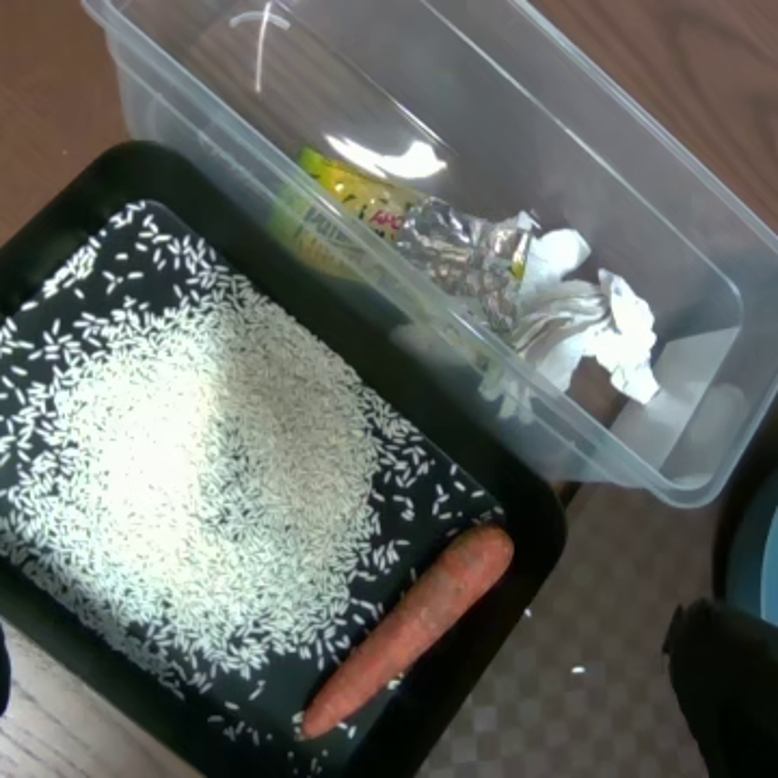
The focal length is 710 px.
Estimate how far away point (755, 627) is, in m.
0.082
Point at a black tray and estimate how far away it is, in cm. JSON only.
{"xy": [139, 171], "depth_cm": 32.0}
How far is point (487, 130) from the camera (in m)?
0.360
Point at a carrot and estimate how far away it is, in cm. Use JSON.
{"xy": [461, 575], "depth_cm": 32.1}
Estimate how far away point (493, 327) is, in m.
0.333
